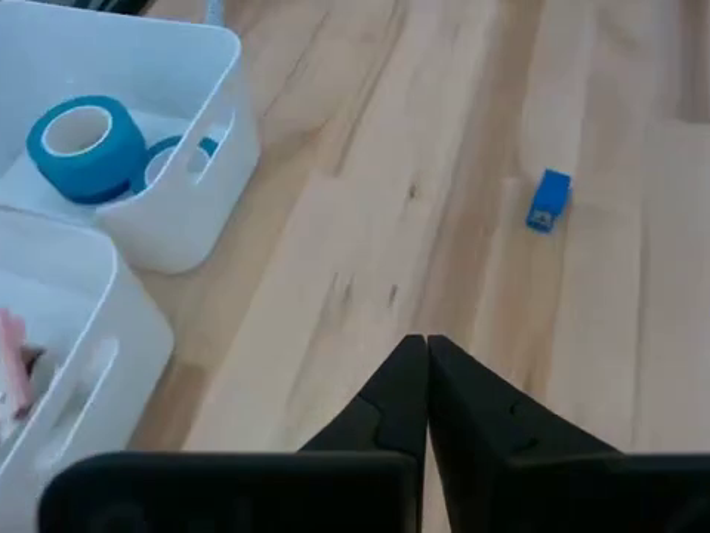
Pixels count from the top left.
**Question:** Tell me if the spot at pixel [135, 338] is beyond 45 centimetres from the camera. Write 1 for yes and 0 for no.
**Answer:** 0

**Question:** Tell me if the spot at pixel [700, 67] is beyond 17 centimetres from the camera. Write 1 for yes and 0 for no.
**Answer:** 1

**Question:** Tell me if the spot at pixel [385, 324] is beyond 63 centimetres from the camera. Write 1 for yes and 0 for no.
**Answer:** 0

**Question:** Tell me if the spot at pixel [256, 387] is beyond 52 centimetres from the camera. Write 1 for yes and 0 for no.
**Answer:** 0

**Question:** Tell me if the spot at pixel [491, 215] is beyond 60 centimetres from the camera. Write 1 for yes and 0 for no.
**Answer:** 0

